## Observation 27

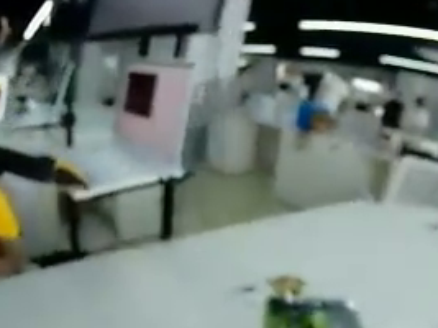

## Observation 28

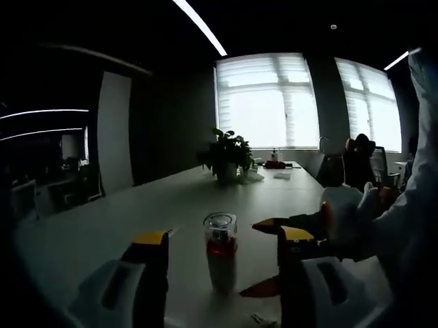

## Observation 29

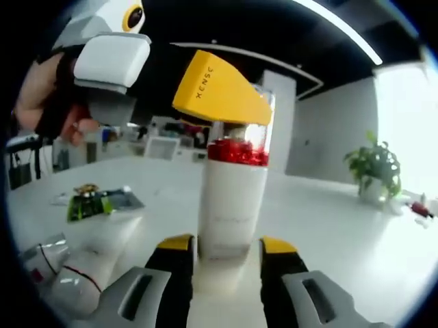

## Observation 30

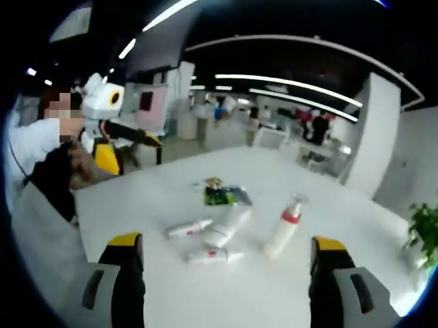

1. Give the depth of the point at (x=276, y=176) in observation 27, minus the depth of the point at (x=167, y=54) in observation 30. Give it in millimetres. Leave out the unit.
2838
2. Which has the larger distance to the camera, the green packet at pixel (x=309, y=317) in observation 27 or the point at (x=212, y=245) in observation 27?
point at (x=212, y=245) in observation 27
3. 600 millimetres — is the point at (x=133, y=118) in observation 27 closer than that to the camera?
no
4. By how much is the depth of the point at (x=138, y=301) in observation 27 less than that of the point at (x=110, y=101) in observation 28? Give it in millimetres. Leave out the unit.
1386
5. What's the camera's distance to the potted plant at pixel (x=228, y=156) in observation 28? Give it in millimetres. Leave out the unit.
901
